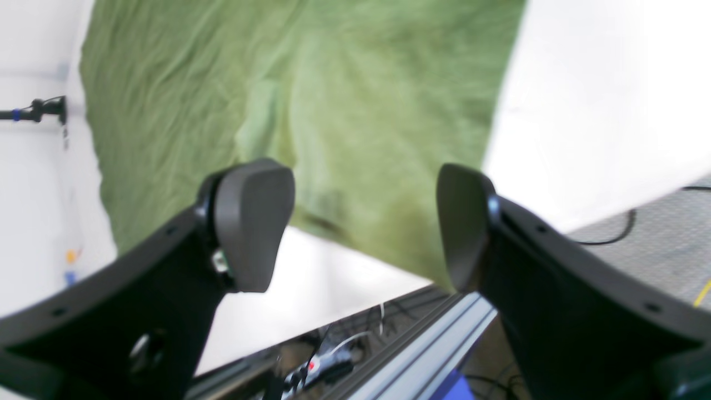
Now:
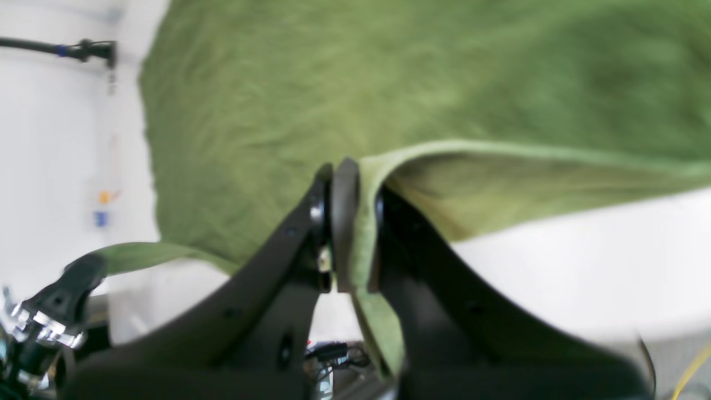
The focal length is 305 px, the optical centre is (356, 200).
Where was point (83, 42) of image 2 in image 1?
[35, 103]
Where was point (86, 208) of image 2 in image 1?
[57, 271]
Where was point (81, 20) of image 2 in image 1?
[28, 82]
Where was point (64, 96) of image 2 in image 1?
[20, 160]
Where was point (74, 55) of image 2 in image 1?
[29, 117]
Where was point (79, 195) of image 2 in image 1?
[46, 257]
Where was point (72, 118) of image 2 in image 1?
[30, 180]
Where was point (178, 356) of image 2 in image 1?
on the gripper
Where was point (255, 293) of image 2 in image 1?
on the gripper
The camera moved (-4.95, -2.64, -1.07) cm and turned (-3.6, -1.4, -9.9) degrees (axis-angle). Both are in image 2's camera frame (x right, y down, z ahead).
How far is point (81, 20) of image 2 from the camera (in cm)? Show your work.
In image 1: (28, 82)
Lens distortion: too large to triangulate
Depth by eye ≈ 79.6 cm
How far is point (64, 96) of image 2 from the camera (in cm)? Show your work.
In image 1: (20, 160)
Lens distortion: too large to triangulate
Depth by eye ≈ 80.8 cm
